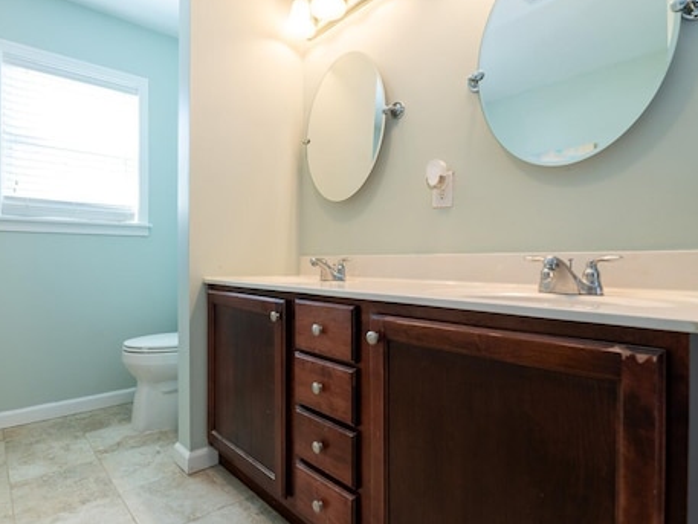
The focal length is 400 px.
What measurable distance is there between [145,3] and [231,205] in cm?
150

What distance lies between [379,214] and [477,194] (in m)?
0.42

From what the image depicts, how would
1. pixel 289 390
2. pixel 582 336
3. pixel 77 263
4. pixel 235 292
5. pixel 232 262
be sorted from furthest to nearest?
pixel 77 263
pixel 232 262
pixel 235 292
pixel 289 390
pixel 582 336

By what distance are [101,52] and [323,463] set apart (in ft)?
8.54

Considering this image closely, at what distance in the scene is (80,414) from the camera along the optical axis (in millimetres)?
2132

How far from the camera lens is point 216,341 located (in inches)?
62.4

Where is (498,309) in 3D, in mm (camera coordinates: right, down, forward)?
(270, 88, 780)

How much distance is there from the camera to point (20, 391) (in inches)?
77.2

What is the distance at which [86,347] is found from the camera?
2.19 meters

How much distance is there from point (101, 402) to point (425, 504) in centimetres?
217

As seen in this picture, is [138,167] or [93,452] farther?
[138,167]

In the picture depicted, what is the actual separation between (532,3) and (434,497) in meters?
1.39

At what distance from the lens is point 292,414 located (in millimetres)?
1243

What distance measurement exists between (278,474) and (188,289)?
818mm

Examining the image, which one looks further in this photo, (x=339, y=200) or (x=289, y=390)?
(x=339, y=200)

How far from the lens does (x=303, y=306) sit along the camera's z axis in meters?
1.19

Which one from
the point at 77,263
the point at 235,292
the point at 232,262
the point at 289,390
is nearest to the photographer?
the point at 289,390

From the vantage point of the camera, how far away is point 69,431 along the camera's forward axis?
191 cm

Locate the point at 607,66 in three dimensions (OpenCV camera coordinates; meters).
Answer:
(0.67, -0.51, 1.15)

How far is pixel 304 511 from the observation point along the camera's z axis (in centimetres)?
118

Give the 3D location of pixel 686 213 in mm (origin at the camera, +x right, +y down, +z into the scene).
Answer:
(783, -114, 1054)

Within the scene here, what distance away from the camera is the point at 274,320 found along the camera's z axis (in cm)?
127

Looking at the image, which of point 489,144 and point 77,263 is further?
point 77,263
